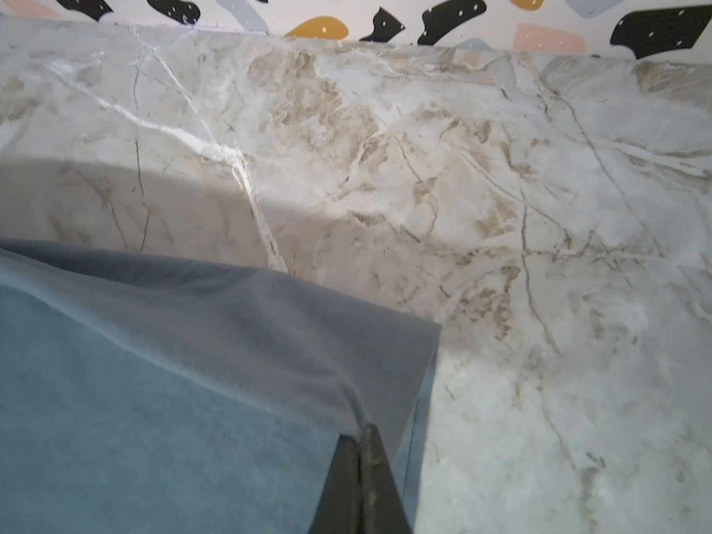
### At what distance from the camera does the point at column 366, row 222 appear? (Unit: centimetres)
20.6

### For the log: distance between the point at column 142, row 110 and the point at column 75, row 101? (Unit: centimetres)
6.5

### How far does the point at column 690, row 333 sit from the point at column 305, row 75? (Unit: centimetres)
29.7

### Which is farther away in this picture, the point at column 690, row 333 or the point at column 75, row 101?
point at column 75, row 101

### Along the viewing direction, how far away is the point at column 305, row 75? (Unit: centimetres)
24.5

